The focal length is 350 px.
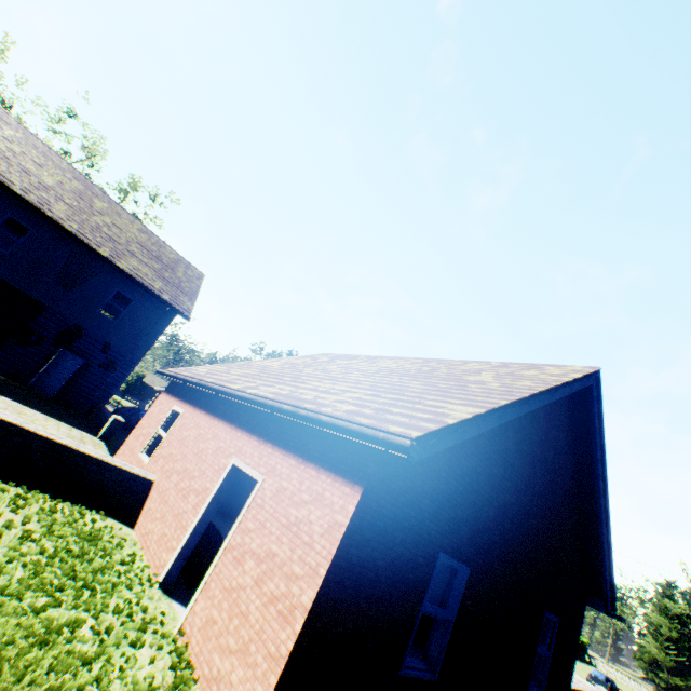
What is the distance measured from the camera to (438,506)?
5.16 m

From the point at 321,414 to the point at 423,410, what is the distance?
1.51 metres

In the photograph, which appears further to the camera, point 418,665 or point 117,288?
point 117,288

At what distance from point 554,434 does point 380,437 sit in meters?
6.20

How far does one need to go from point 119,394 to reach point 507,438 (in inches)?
3117

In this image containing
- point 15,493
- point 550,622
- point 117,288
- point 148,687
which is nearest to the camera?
point 148,687

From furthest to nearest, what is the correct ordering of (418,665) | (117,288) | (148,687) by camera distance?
(117,288) → (418,665) → (148,687)

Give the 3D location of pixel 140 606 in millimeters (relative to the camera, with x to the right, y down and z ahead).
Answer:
(-2771, 3532, 4680)

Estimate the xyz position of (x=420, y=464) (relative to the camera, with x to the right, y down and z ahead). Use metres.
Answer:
(1.06, 1.68, 4.87)

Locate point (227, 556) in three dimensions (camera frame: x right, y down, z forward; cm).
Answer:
(-170, 304, 497)

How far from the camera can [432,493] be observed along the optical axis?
505 cm

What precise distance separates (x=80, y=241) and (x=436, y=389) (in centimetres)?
1871

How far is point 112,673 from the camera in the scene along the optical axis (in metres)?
3.45

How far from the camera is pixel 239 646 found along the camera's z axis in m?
3.96

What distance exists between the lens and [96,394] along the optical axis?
1755 centimetres

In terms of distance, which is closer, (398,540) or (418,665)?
(398,540)

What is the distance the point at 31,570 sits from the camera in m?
4.20

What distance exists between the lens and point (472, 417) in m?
4.59

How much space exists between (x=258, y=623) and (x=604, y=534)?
931 centimetres

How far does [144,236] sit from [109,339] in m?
7.93

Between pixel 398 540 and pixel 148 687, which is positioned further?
pixel 398 540

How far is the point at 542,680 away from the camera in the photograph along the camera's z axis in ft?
25.9

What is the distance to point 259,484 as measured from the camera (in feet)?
17.9
